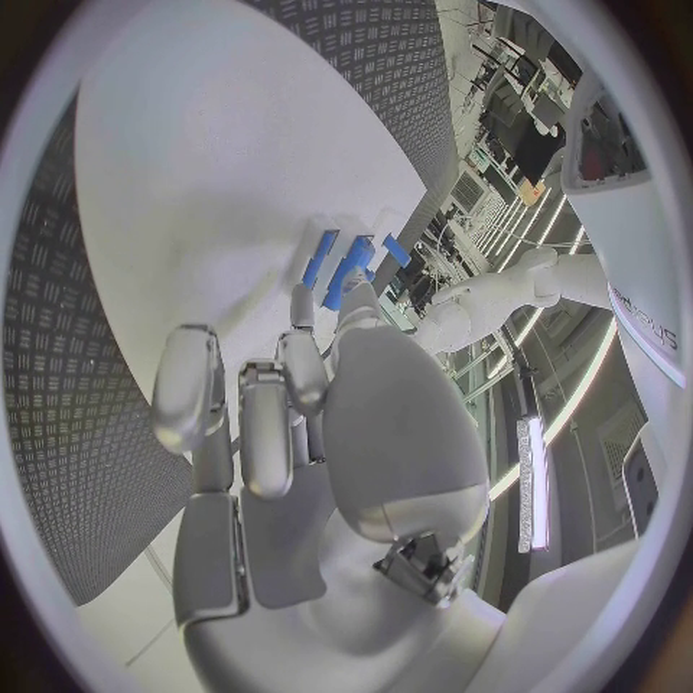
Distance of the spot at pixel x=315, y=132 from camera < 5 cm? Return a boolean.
false

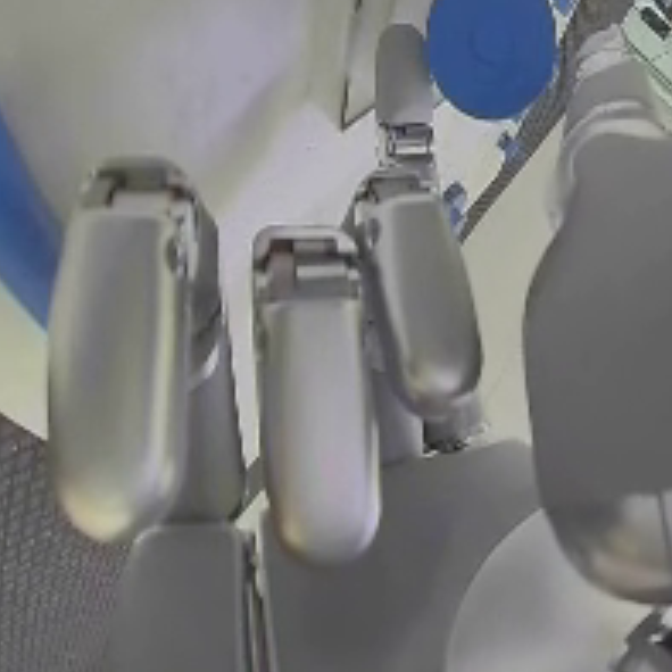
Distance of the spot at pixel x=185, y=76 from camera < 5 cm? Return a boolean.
false

